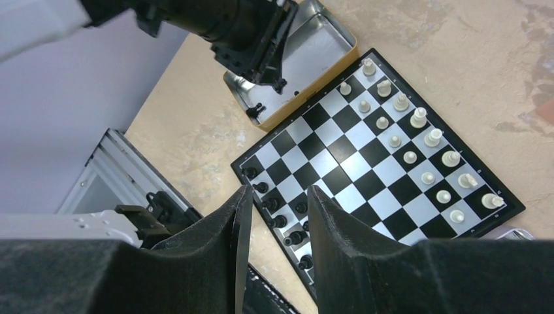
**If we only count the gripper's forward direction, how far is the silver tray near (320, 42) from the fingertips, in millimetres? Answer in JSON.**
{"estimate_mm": 350}

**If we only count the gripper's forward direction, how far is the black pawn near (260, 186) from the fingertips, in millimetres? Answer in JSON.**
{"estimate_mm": 160}

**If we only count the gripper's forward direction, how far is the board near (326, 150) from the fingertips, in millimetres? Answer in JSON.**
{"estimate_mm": 189}

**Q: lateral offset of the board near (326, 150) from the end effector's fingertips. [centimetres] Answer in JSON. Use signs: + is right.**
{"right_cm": 6.6}

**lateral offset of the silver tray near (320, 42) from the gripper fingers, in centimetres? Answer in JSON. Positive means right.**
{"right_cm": 6.3}

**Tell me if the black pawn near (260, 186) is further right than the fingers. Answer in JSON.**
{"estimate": false}

